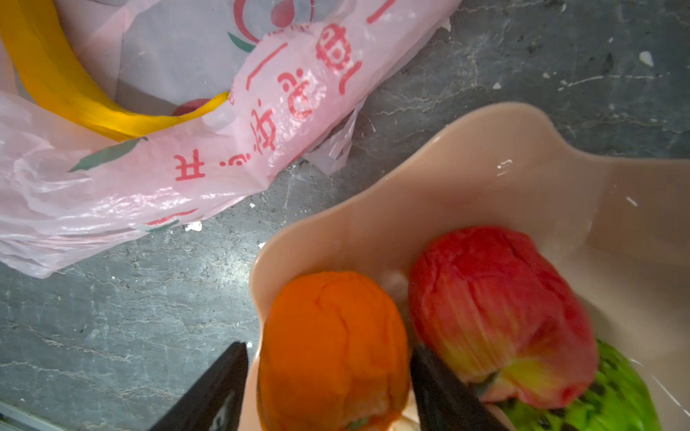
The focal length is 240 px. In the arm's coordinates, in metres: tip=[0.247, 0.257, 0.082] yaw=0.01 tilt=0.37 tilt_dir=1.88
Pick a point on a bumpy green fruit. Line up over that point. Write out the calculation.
Bumpy green fruit: at (612, 403)
Spot straight below the gripper: (339, 281)
Error right in the picture: about 0.113 m
Error up in the picture: about -0.019 m
Picture right, in the arm's axes = (cos(yaw), sin(yaw)) = (cos(0.01), sin(0.01)) = (1.000, 0.010)
Picture up, in the arm's axes = (-sin(yaw), cos(yaw)) = (-0.010, 1.000)
Move = error right * picture right + error up * picture up = 0.113 * (1.000, 0.010) + (-0.019) * (-0.010, 1.000) = (0.113, -0.018) m
Target = tip + move = (0.247, 0.257) + (0.113, -0.018) = (0.360, 0.239) m
Distance to move = sqrt(0.113^2 + (-0.018)^2) = 0.114 m
Lined up already (within 0.02 m)? 0.114 >= 0.02, so no
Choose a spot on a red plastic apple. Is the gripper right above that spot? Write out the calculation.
Red plastic apple: at (496, 310)
Spot straight below the gripper: (339, 281)
Error right in the picture: about 0.060 m
Error up in the picture: about 0.020 m (as if seen from straight overhead; perspective puts the point's pixel below the landing spot)
Picture right, in the arm's axes = (cos(yaw), sin(yaw)) = (cos(0.01), sin(0.01)) = (1.000, 0.010)
Picture up, in the arm's axes = (-sin(yaw), cos(yaw)) = (-0.010, 1.000)
Move = error right * picture right + error up * picture up = 0.060 * (1.000, 0.010) + 0.020 * (-0.010, 1.000) = (0.060, 0.021) m
Target = tip + move = (0.247, 0.257) + (0.060, 0.021) = (0.307, 0.278) m
Distance to move = sqrt(0.060^2 + 0.021^2) = 0.064 m
Lined up (within 0.02 m)? 0.064 >= 0.02, so no
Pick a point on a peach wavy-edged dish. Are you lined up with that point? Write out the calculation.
Peach wavy-edged dish: at (485, 156)
Spot straight below the gripper: (339, 281)
Error right in the picture: about 0.062 m
Error up in the picture: about 0.071 m
Picture right, in the arm's axes = (cos(yaw), sin(yaw)) = (cos(0.01), sin(0.01)) = (1.000, 0.010)
Picture up, in the arm's axes = (-sin(yaw), cos(yaw)) = (-0.010, 1.000)
Move = error right * picture right + error up * picture up = 0.062 * (1.000, 0.010) + 0.071 * (-0.010, 1.000) = (0.061, 0.072) m
Target = tip + move = (0.247, 0.257) + (0.061, 0.072) = (0.308, 0.329) m
Distance to move = sqrt(0.061^2 + 0.072^2) = 0.094 m
Lined up (within 0.02 m)? 0.094 >= 0.02, so no
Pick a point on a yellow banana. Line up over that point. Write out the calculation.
Yellow banana: at (56, 85)
Spot straight below the gripper: (339, 281)
Error right in the picture: about -0.157 m
Error up in the picture: about 0.115 m
Picture right, in the arm's axes = (cos(yaw), sin(yaw)) = (cos(0.01), sin(0.01)) = (1.000, 0.010)
Picture up, in the arm's axes = (-sin(yaw), cos(yaw)) = (-0.010, 1.000)
Move = error right * picture right + error up * picture up = -0.157 * (1.000, 0.010) + 0.115 * (-0.010, 1.000) = (-0.158, 0.113) m
Target = tip + move = (0.247, 0.257) + (-0.158, 0.113) = (0.089, 0.370) m
Distance to move = sqrt((-0.158)^2 + 0.113^2) = 0.194 m
Lined up already (within 0.02 m)? 0.194 >= 0.02, so no
